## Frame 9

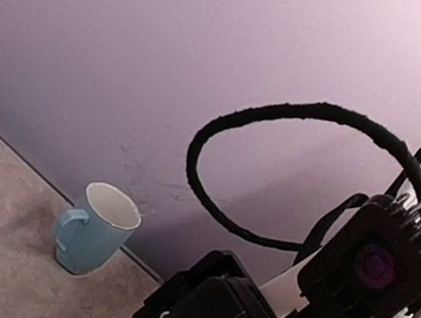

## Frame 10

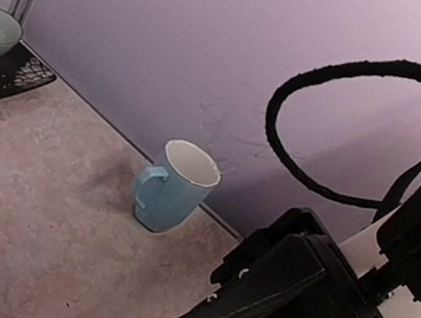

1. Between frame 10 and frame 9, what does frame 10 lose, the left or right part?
right
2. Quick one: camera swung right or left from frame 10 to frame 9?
right
